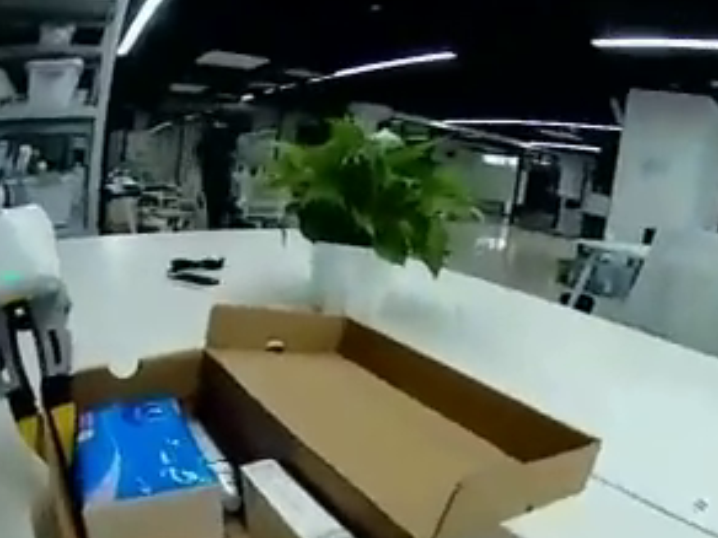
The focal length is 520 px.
Between point (512, 241) and point (453, 180), which is at greater depth? That would be point (512, 241).
I want to know how far point (643, 293) is from point (419, 42). (in centimetres) I get 434.1 centimeters.
Depth of point (409, 55) from the viewer? (in centimetres) Point (409, 55) sits about 490.3 centimeters away.
